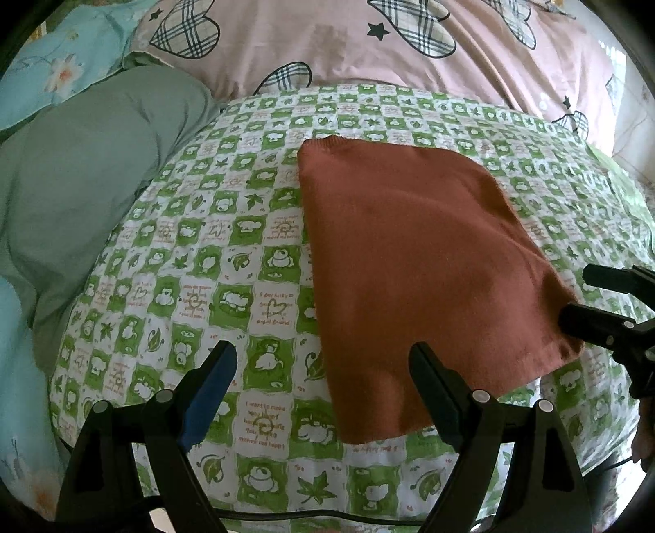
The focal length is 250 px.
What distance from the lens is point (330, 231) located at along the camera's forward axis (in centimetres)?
20.1

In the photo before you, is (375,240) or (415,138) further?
(415,138)

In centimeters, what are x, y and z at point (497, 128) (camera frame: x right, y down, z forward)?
(34.9, -29.2, 35.0)

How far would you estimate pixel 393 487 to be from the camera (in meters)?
0.122

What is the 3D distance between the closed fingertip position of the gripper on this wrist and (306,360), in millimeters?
59

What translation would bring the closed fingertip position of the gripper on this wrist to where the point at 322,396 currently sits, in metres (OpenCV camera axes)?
(0.000, 0.050, 0.033)

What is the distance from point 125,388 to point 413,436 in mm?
248

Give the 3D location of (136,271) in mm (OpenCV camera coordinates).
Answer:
(-223, -5, 244)

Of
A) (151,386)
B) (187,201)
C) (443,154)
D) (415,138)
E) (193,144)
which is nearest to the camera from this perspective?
(151,386)

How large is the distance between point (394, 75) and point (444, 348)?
549 millimetres

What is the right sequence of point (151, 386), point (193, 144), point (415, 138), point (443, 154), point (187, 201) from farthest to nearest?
point (193, 144), point (415, 138), point (187, 201), point (443, 154), point (151, 386)

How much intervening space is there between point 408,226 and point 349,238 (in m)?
0.051

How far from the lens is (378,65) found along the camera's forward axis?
1.258 ft

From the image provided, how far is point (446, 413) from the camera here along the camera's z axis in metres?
0.070

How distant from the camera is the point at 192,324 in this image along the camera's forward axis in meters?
0.203

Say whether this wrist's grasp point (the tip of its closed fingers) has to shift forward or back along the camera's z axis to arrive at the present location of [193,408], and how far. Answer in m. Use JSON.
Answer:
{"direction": "back", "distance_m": 0.064}

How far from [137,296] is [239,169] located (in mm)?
224

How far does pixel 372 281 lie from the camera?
0.175 m

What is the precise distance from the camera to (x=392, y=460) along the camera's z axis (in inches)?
5.21

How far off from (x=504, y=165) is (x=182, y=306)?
0.501 metres

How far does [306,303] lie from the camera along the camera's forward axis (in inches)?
8.25

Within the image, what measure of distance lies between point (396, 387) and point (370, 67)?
0.563m

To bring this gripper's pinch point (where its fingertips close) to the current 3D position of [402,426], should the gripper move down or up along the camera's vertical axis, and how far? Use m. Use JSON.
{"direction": "down", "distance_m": 0.055}

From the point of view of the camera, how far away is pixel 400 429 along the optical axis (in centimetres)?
12.6

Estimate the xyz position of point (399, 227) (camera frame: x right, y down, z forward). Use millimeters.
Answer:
(64, -39, 198)

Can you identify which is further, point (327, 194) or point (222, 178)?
point (222, 178)
